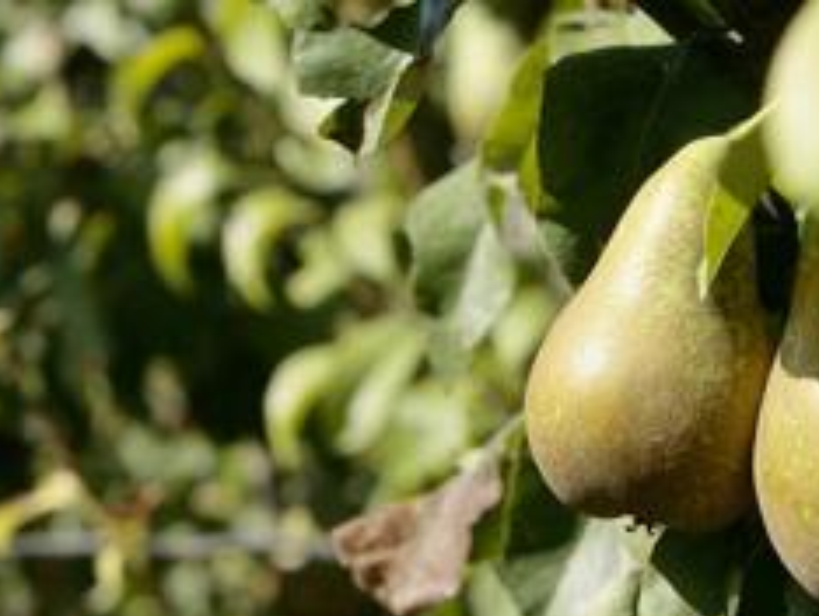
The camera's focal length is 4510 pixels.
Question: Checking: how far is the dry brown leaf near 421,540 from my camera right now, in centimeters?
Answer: Looks like 133.2 centimeters.

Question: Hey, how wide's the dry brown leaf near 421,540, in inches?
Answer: Roughly 1.3 inches.

